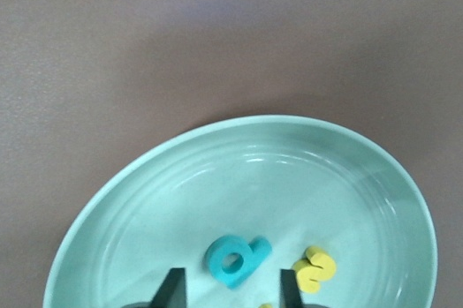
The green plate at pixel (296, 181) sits 6 cm from the gripper's fingertips.
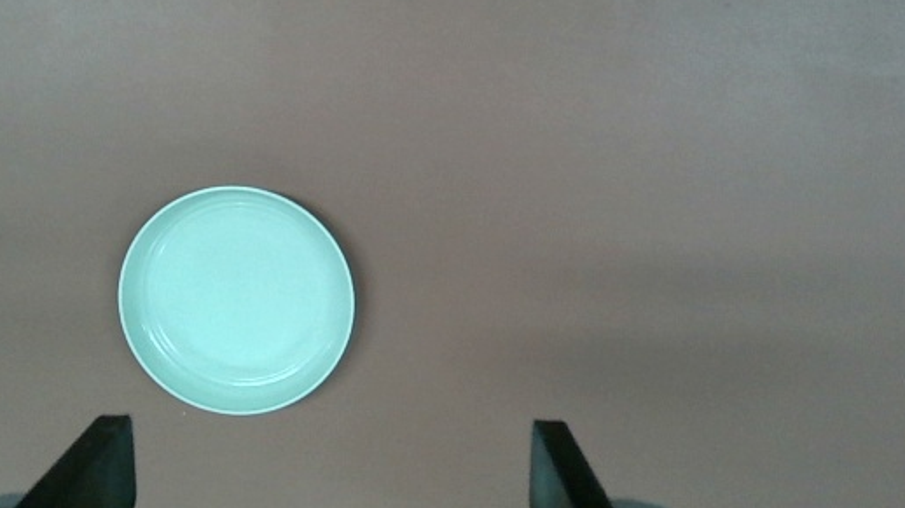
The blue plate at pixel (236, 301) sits 44 cm from the gripper's fingertips.
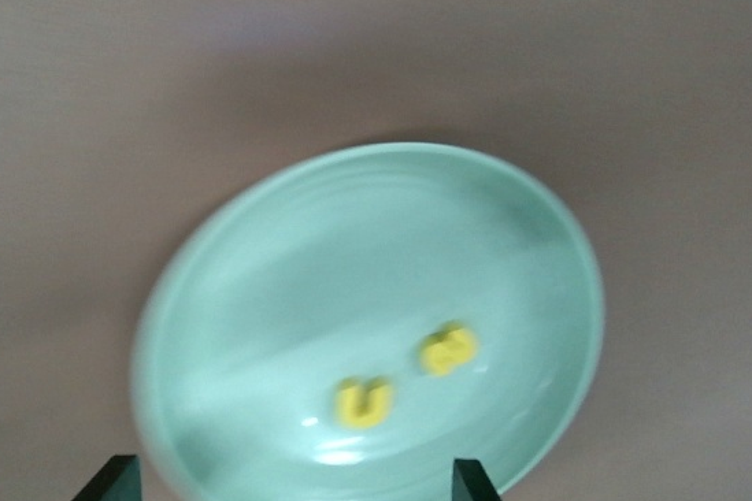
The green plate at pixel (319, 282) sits 8 cm from the gripper's fingertips.
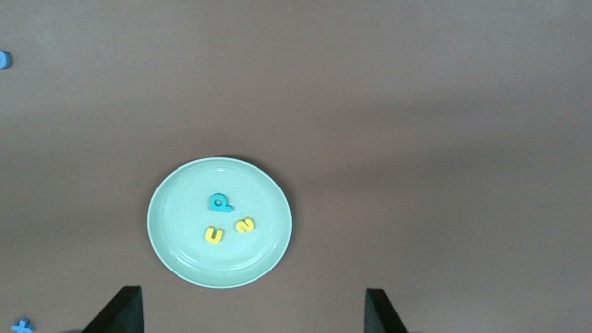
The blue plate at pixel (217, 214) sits 39 cm from the gripper's fingertips.
